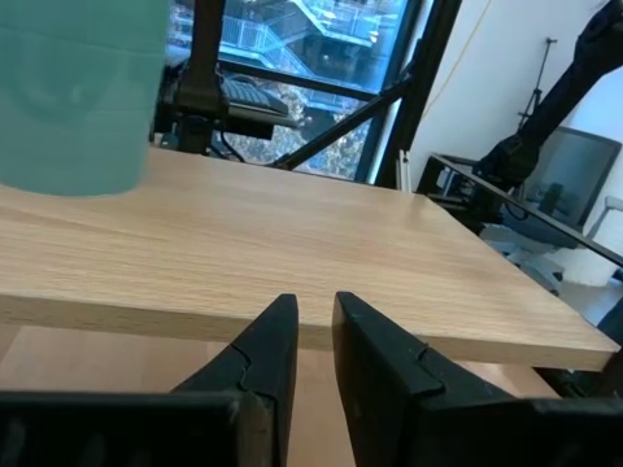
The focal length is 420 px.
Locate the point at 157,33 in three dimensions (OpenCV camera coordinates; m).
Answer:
(-0.068, -0.088, 0.179)

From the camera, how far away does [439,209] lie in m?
0.334

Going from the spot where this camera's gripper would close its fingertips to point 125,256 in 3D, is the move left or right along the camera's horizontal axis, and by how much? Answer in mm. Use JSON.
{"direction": "left", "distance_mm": 73}

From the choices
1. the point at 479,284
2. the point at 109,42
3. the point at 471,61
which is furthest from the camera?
the point at 471,61

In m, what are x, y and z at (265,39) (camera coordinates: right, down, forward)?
(-0.294, -1.226, 2.643)

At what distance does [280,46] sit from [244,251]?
2.771 meters

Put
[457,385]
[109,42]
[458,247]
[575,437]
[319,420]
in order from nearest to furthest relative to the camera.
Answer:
[575,437] → [457,385] → [109,42] → [458,247] → [319,420]

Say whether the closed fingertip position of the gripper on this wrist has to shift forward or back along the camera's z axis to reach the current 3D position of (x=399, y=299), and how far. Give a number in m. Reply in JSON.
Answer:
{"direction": "forward", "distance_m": 0.073}

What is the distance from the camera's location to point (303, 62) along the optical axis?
107.99 inches

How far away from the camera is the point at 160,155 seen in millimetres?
288

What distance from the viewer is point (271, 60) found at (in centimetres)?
270.0

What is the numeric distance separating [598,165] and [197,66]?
326.3 cm

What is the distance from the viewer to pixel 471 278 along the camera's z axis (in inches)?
8.88

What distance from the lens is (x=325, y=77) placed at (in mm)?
2809

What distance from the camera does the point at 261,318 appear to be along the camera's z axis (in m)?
0.086

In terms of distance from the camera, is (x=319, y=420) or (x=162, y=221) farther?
(x=319, y=420)

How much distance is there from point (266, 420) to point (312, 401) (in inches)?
11.37

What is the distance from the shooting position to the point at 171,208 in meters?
0.210

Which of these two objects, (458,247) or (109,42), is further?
(458,247)

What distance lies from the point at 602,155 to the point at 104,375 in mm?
3558

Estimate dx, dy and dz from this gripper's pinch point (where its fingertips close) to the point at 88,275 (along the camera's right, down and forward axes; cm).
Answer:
(-7.8, -0.6, 3.0)

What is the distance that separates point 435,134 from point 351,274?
3.342 meters

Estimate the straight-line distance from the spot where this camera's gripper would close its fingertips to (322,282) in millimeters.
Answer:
69

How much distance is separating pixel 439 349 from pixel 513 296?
73 millimetres

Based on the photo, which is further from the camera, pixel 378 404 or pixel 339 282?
pixel 339 282

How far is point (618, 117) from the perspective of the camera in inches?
118.78

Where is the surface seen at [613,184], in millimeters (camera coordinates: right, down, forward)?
(2109, -340, 3104)
